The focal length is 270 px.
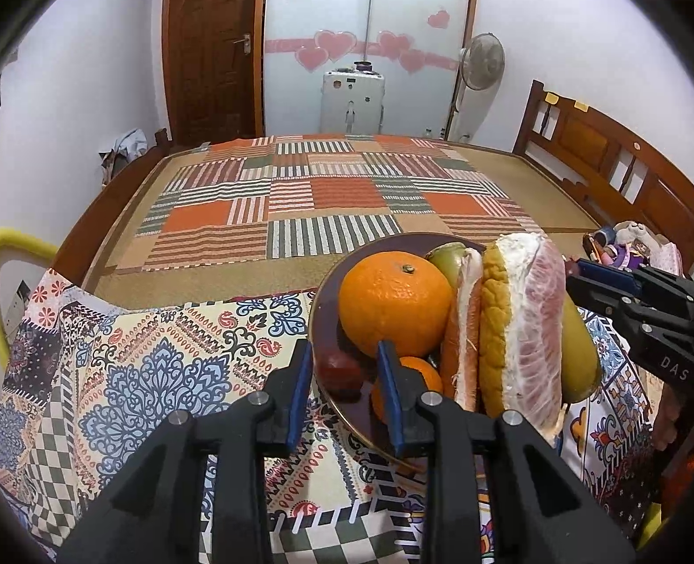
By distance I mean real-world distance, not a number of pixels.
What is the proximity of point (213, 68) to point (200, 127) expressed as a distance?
1.915 ft

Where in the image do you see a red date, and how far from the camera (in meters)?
(339, 376), 0.129 meters

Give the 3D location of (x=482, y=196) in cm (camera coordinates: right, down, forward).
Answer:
(43.3, -27.1, 76.2)

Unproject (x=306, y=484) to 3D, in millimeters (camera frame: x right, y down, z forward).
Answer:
(-22, 108, 114)

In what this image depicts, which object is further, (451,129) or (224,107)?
(224,107)

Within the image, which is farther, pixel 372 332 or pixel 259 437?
pixel 372 332

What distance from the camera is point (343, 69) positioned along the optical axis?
126.6 cm

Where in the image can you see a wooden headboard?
(611,160)

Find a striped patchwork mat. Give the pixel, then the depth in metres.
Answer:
(311,201), 0.644 metres

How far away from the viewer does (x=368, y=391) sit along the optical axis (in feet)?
0.45

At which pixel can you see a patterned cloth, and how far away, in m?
(160, 355), 0.158 m

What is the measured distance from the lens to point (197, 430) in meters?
0.06

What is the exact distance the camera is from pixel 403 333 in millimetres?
130

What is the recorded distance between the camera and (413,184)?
754 millimetres

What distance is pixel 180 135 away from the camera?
1.92 m

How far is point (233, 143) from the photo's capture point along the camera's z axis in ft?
3.10

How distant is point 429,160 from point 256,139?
70.5 cm

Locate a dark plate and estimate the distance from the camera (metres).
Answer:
(322, 302), 0.172 metres

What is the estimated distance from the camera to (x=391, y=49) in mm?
1346

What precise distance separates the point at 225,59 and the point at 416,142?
1.88m

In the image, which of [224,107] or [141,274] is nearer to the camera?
[141,274]

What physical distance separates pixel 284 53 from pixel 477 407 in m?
2.00
